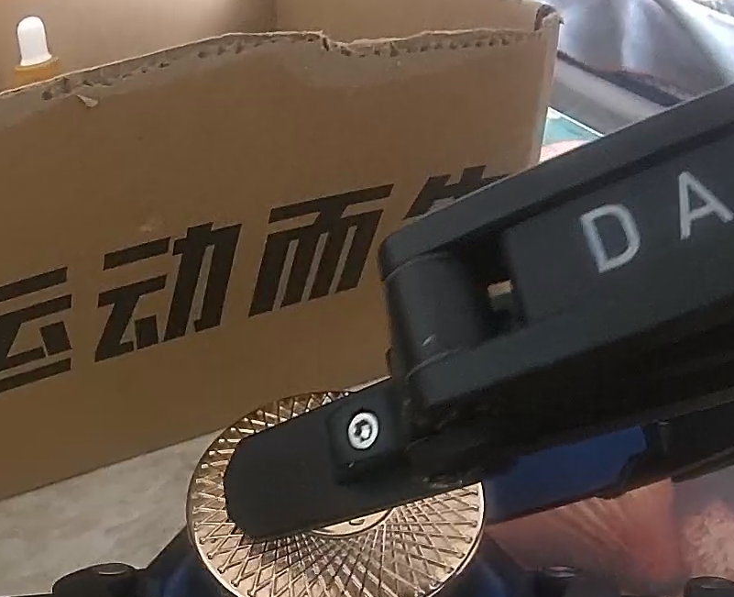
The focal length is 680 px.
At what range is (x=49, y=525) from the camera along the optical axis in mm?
162

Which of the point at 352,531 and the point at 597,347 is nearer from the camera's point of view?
the point at 597,347

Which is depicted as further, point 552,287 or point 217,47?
point 217,47

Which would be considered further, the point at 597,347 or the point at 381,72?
the point at 381,72

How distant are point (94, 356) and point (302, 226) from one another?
0.06 meters

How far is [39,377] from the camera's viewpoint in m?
0.15

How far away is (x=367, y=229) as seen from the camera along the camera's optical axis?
173mm

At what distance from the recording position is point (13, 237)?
0.13 metres

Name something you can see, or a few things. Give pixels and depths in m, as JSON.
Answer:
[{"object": "dropper bottle", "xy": [32, 49], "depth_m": 0.235}, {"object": "cardboard box", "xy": [78, 287], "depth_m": 0.143}, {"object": "gold patterned lid", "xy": [334, 553], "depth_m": 0.106}, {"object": "beach-print tabletop", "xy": [683, 553], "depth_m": 0.159}]

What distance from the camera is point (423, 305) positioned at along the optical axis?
61 mm

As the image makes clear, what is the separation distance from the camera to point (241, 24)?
0.33m

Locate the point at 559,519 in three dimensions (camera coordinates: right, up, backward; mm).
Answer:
(51, -57, -170)

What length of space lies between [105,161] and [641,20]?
424 millimetres

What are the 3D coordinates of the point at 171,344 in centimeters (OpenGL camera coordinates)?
(-4.8, -1.1, -16.5)

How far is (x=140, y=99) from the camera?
0.13m

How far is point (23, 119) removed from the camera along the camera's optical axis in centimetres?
11.6

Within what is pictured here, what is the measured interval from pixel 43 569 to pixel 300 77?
5.26 inches
